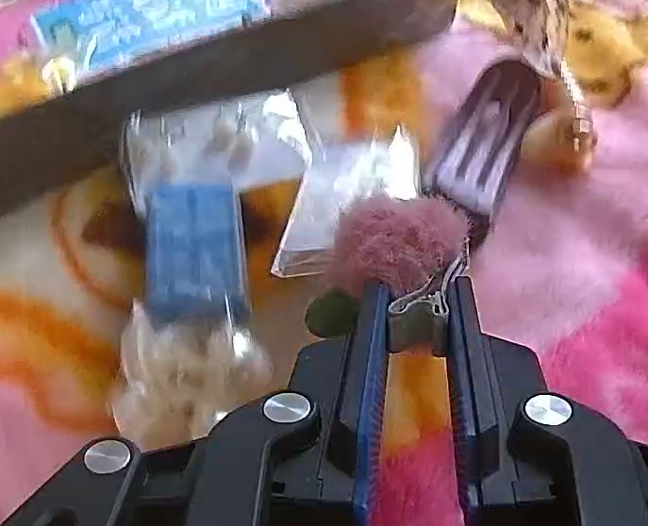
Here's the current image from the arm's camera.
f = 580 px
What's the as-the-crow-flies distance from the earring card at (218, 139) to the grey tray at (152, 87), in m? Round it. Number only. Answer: 0.03
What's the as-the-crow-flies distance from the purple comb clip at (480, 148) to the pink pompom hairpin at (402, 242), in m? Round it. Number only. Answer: 0.12
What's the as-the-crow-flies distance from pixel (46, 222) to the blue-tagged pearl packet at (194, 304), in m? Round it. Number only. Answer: 0.08
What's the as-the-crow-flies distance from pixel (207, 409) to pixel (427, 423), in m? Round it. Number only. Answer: 0.06
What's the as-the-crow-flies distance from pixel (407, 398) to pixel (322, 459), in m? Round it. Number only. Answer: 0.10
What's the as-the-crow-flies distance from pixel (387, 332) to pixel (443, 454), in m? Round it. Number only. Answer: 0.07
